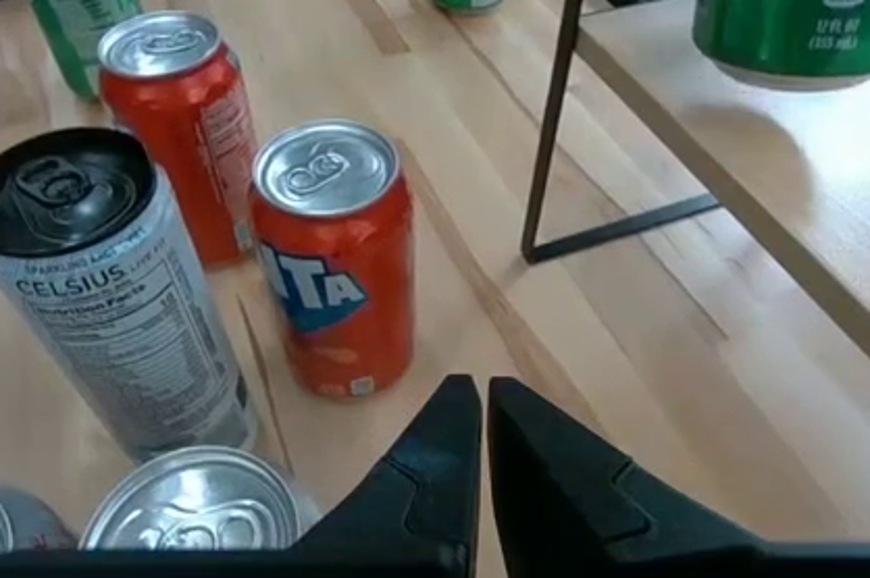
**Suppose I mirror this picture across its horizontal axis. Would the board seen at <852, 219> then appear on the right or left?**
Right.

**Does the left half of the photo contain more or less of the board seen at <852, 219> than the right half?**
Less.

